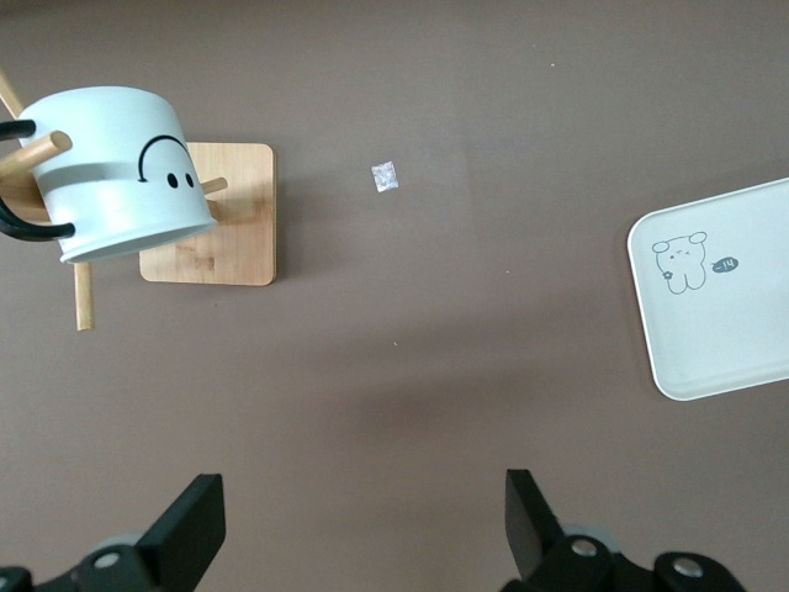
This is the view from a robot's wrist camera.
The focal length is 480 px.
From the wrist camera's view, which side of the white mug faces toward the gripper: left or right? right
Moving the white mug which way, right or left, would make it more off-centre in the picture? left
